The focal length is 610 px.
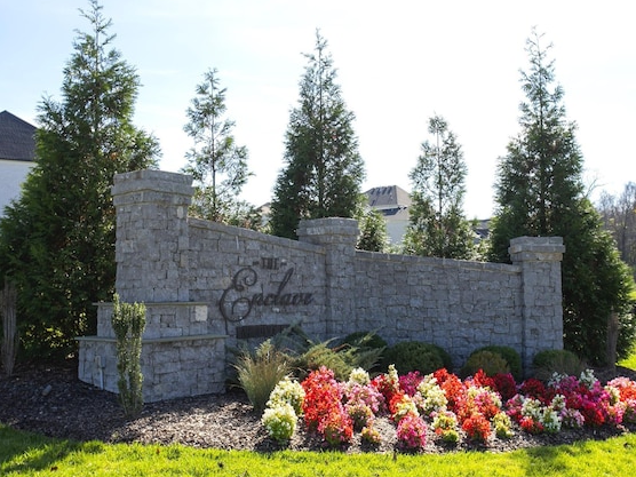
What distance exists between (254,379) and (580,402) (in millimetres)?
4280

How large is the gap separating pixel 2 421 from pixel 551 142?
1237 centimetres

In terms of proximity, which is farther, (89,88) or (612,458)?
(89,88)

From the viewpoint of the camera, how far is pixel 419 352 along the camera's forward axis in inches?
403

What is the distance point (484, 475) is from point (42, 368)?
6805 mm

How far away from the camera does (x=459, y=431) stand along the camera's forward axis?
7.04 m

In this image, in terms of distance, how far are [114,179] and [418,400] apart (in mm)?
5197

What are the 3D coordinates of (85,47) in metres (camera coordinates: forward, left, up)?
(10.93, 4.17, 3.42)

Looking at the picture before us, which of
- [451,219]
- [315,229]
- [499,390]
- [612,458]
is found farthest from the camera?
[451,219]

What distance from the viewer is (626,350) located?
13.3 metres

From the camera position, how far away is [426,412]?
7.75 m

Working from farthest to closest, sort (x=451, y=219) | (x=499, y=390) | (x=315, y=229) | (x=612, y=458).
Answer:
(x=451, y=219) > (x=315, y=229) > (x=499, y=390) > (x=612, y=458)

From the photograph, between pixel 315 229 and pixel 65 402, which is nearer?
pixel 65 402

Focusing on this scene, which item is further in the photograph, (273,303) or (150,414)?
(273,303)

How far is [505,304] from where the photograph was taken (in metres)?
12.1

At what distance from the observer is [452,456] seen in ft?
20.5

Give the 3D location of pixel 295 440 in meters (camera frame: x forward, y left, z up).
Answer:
(6.34, 0.23, -2.12)

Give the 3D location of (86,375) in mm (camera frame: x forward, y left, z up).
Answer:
(8499, 3232, -1916)

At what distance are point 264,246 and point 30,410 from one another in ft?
13.8

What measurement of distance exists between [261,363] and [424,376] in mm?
2741

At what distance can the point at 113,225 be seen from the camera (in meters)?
10.2

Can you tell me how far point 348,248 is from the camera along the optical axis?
36.4 feet

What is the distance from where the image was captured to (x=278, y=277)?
10.2m
